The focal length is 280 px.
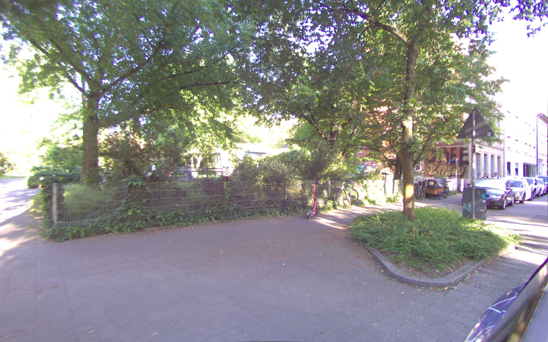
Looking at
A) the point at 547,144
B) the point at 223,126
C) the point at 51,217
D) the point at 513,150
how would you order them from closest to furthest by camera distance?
the point at 51,217 < the point at 223,126 < the point at 513,150 < the point at 547,144

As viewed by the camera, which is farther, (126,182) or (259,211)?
(259,211)

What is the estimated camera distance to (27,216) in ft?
28.6

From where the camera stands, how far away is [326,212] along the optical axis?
10465 millimetres

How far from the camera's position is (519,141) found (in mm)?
33111

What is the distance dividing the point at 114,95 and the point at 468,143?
25.1 metres

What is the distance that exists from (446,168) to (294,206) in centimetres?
1980

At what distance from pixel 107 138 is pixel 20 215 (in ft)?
14.8

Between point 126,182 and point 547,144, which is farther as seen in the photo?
point 547,144

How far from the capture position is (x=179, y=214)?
7623 mm

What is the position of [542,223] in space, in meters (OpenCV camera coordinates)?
(8.90, 1.75, 9.26)

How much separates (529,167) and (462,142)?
2250 centimetres

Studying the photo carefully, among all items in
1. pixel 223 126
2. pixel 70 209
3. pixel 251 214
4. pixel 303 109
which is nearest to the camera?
pixel 70 209

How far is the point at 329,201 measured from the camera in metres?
11.6

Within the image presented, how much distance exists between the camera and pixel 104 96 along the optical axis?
11361mm

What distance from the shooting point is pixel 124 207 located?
675 centimetres

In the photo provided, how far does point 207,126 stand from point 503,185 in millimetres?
17335

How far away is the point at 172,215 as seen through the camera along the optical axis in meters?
7.45

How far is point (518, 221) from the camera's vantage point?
32.2ft

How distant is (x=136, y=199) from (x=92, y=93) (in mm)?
8095

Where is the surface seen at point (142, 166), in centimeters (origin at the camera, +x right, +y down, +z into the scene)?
(-364, -3, 807)

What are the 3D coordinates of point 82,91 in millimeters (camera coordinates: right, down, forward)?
(-8056, -3164, 12144)

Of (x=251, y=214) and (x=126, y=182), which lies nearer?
(x=126, y=182)
